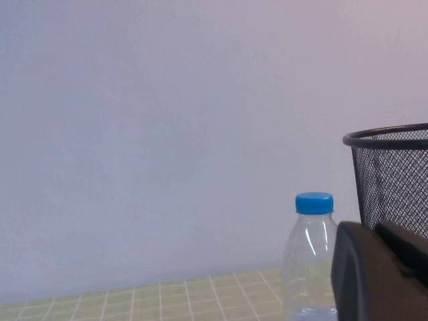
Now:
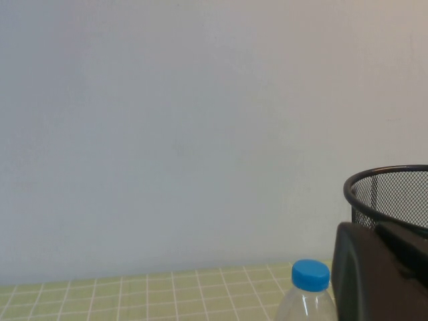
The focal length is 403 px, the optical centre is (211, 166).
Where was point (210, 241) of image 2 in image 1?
[222, 245]
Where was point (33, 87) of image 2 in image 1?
[42, 98]
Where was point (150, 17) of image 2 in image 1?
[149, 26]
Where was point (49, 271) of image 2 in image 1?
[60, 284]
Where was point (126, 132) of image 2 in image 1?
[132, 136]
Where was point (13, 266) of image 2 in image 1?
[24, 280]
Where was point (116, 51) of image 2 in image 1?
[119, 59]
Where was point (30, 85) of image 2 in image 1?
[39, 96]
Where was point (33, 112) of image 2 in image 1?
[43, 122]
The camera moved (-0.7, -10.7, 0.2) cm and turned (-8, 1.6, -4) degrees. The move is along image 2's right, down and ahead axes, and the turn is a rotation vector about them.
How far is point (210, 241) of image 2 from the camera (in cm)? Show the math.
Same point in image 1: (222, 245)
Lens distortion: small
Corrected for the turn = (222, 245) rotated by (8, -1.6, 4) degrees = (207, 188)
Shift in y = 188 − 241 = -53 px
Pixels from centre = 188 − 166 = 22 px
Depth = (focal length × move down − pixels from centre × move ahead) ÷ shift = (403 × (-10.7) − 22 × 0.2) ÷ (-53) = (-4312.1 − 4.4) ÷ (-53) = -4316.5 ÷ (-53) = 81.4 cm
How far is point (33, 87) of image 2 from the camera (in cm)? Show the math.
Same point in image 1: (42, 98)
Lens distortion: small
Corrected for the turn = (42, 98) rotated by (8, -1.6, 4) degrees = (30, 24)
Shift in y = 24 − 87 = -63 px
Pixels from centre = 24 − 166 = -142 px
Depth = (focal length × move down − pixels from centre × move ahead) ÷ shift = (403 × (-10.7) − (-142) × 0.2) ÷ (-63) = (-4312.1 − (-28.4)) ÷ (-63) = -4283.7 ÷ (-63) = 68.0 cm
